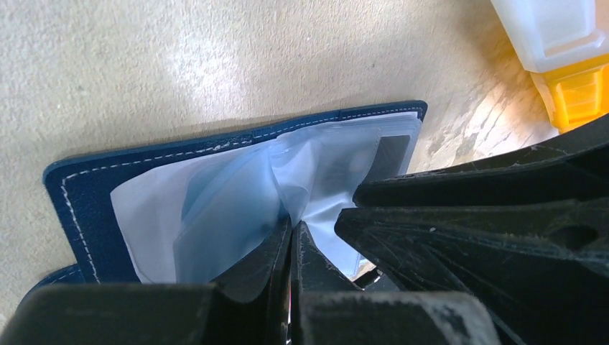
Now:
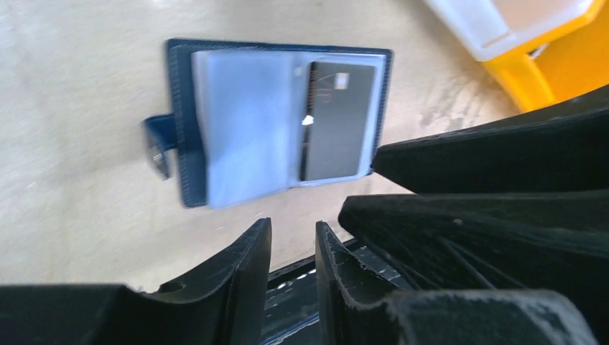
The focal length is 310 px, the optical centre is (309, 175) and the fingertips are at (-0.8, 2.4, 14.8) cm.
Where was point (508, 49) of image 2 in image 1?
[581, 59]
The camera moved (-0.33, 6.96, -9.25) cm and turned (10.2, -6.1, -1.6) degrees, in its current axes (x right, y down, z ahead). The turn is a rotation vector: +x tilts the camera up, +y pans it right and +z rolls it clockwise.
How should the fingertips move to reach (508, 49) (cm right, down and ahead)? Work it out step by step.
In image 1: (581, 59)
Lens distortion: small
Corrected for the turn = (581, 59) rotated by (-10.2, 6.1, 1.6) degrees = (632, 118)
Disparity in x = 632 - 508 = 124 px
Pixels from centre = 632 - 309 = 323 px
Depth = (focal length · move right - pixels from centre · move ahead) / disparity = (310 · (-0.33) - 323 · (-9.25)) / 124 = (-102.3 - (-2987.75)) / 124 = 2885.45 / 124 = 23.3 cm
Right of the camera ≈ 15.2 cm
Down from the camera ≈ -9.6 cm
Offset = (right, down, depth) - fingertips = (15.2, -9.6, 23.3) - (-0.8, 2.4, 14.8) = (16.0, -12.0, 8.5) cm
Would the fingertips close on that exact spot? no
